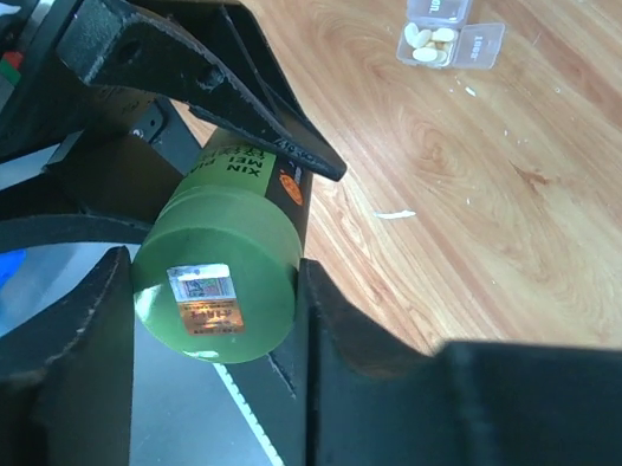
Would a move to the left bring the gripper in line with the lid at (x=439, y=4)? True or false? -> False.
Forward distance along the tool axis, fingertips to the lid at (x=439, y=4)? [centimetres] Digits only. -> 24.9
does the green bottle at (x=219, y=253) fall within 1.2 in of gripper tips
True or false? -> True.
